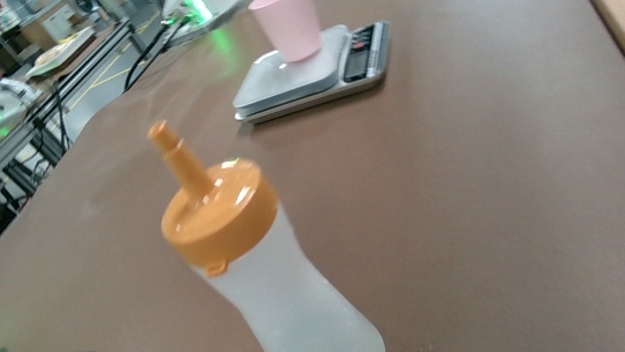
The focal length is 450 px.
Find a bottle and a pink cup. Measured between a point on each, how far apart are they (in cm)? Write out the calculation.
Bottle: at (226, 223), depth ≈ 18.0 cm
Pink cup: at (285, 13), depth ≈ 53.0 cm
Gap across the image ≈ 23.8 cm
Depth gap = 53.0 − 18.0 = 35.0 cm
Distance = √(gap across the image² + depth gap²) = √(23.8² + 35.0²) = 42.3 cm
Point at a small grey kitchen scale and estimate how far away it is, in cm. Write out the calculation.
Pixel: (277, 88)
Edges: (236, 93), (388, 46)
Apparent span = √((388 − 236)² + (93 − 46)²) = 159 px
True span ≈ 20.2 cm
Depth = focal length × true span / apparent span = 450 × 20.2 / 159 = 57.2 cm
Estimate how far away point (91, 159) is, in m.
0.82
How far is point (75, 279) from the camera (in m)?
0.54
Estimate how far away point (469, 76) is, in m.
0.44
